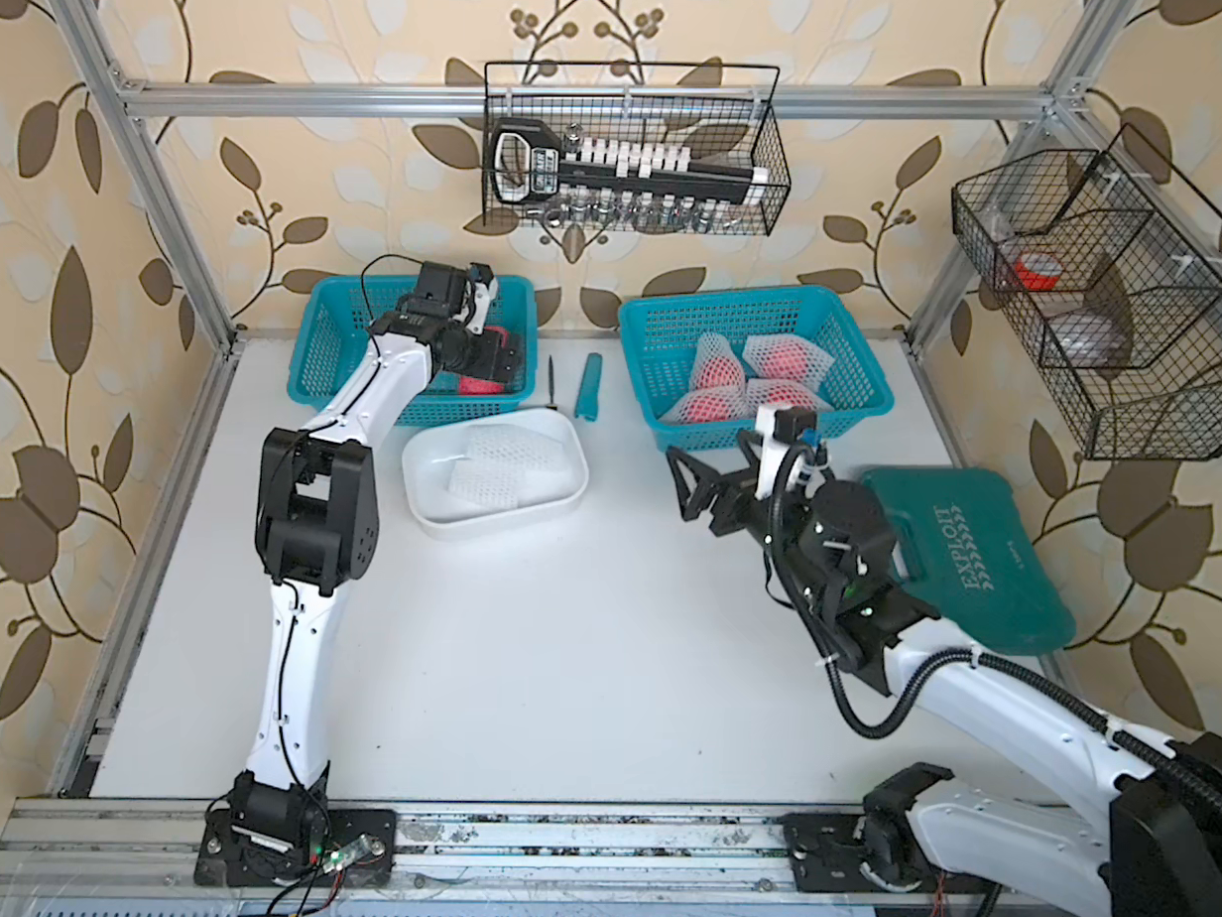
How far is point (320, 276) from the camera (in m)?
1.16
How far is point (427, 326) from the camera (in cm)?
78.7
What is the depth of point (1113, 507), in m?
0.88
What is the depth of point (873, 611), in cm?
62.7
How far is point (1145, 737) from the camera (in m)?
0.45
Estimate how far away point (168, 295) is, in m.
1.13
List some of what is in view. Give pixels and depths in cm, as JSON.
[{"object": "red tape roll", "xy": [1035, 272], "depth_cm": 82.5}, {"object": "black white tool set", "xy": [530, 162], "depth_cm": 85.1}, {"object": "teal knife sheath", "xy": [585, 406], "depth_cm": 114.0}, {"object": "back black wire basket", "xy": [569, 144], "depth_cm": 81.9}, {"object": "side black wire basket", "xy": [1159, 330], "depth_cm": 74.5}]
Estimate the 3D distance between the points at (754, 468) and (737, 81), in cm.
51.8
